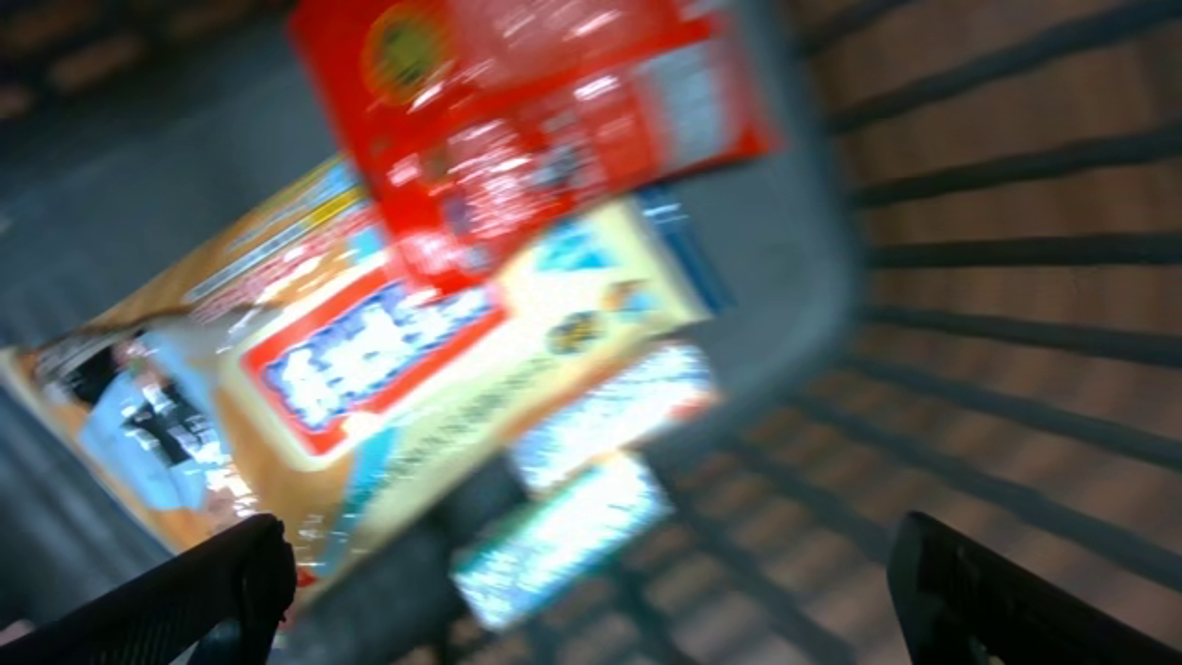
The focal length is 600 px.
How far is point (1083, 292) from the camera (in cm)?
19.3
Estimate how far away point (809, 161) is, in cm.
27.3
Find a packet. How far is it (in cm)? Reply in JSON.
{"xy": [289, 388], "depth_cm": 20.0}
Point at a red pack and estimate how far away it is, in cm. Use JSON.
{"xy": [519, 108], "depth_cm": 20.5}
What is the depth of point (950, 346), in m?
0.23
